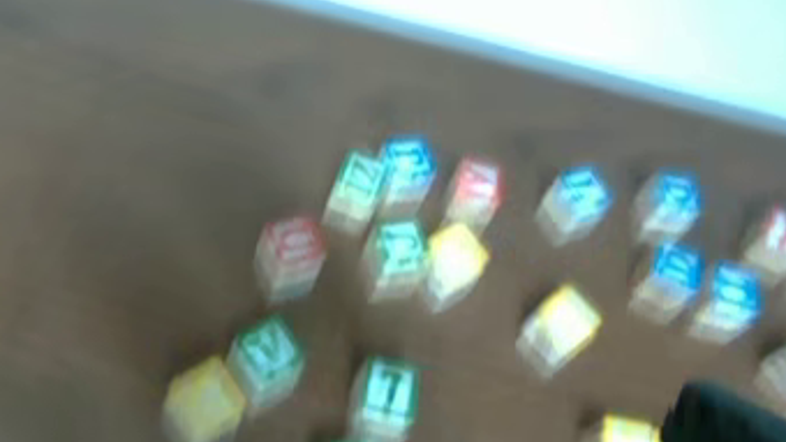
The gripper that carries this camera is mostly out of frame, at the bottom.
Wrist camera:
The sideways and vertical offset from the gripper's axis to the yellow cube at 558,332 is 154 millimetres right and 217 millimetres down.
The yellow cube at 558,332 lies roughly 390 millimetres from the fingertips.
